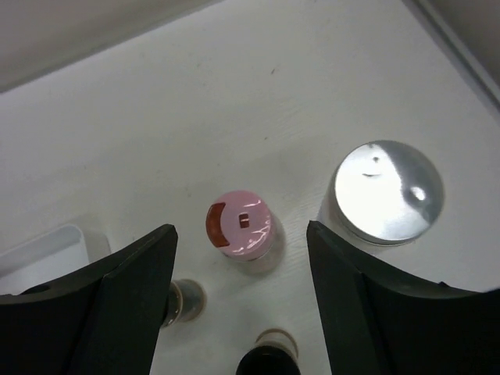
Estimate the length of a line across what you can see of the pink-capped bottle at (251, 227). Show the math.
True span ≈ 4.3 cm
Endpoints: (224, 254), (269, 210)
Span in pixels = √((269 − 224)² + (254 − 210)²) = 63 px
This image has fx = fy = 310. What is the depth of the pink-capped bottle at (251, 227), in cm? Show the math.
Depth = focal length × true span ÷ span in pixels = 310 × 4.3 ÷ 63 = 21.2 cm
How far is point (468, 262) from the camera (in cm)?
28.4
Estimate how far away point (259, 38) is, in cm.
39.2
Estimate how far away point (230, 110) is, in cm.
36.5
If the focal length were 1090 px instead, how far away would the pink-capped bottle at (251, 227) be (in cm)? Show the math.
Depth = focal length × true span ÷ span in pixels = 1090 × 4.3 ÷ 63 = 74.4 cm
